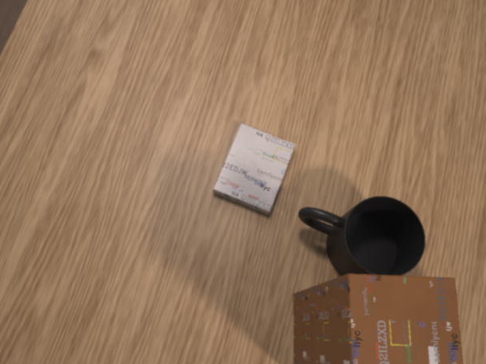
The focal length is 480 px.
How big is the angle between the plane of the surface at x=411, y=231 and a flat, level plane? 90°
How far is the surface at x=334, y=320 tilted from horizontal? 90°
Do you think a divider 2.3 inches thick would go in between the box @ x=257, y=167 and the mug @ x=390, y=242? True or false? False
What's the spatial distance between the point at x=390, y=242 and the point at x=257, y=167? 6.0 inches
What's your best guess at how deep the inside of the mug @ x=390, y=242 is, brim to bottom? 2.4 inches
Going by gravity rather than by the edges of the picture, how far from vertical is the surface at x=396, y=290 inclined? 90°
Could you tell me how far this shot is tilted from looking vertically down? 18°
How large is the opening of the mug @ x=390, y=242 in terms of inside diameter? 2.8 inches
